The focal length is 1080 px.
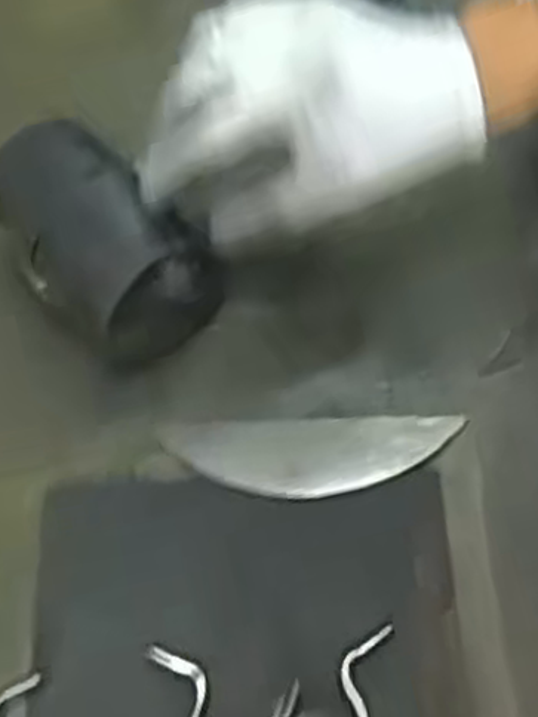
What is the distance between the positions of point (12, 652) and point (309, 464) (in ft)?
0.503

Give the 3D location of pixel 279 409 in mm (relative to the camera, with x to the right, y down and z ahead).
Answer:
(4, 23, 516)

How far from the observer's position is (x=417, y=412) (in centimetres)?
50.8

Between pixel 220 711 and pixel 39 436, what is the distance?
0.154m

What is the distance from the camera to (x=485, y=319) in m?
0.529

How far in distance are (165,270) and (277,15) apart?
119mm

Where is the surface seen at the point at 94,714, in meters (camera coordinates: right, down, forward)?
(-0.072, 0.145, 0.453)

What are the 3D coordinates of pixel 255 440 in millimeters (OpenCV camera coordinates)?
(-7, 37, 509)

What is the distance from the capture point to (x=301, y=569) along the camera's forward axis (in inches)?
18.67

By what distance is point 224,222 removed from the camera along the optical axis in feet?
1.501

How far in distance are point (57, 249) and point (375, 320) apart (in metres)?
0.156

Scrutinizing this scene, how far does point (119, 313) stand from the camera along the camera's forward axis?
0.471 m

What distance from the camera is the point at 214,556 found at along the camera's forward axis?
0.477 meters

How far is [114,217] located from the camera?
0.472m

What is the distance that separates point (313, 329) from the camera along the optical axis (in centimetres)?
52.6

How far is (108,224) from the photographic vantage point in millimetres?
473

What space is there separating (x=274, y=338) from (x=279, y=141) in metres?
0.125
